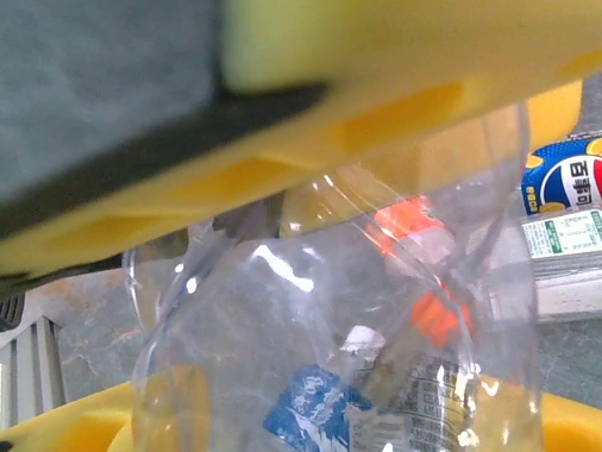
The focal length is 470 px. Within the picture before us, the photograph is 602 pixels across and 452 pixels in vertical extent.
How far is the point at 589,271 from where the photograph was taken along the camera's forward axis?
0.822ft

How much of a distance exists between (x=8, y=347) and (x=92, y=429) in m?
0.641

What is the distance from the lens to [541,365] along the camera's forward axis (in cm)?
27.9

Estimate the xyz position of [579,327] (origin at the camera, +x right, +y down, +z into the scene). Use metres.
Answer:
(0.177, 0.065, 0.283)

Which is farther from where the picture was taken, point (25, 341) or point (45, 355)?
point (25, 341)

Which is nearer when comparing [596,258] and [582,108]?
[596,258]

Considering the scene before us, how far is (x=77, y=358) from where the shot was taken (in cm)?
52.7

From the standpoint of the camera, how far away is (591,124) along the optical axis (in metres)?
0.392

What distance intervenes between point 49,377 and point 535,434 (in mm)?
560

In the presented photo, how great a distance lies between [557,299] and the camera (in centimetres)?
26.6

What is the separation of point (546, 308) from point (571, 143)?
0.120m

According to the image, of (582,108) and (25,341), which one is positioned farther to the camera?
(25,341)

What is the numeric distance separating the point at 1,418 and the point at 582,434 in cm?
59.2

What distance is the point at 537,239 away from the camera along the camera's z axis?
0.270 meters

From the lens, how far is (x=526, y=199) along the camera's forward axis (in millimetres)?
320

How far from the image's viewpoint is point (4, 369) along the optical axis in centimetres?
57.6

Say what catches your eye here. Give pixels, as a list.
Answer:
- clear bottle (303, 330)

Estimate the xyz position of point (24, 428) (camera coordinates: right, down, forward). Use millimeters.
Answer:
(-40, 30, 71)
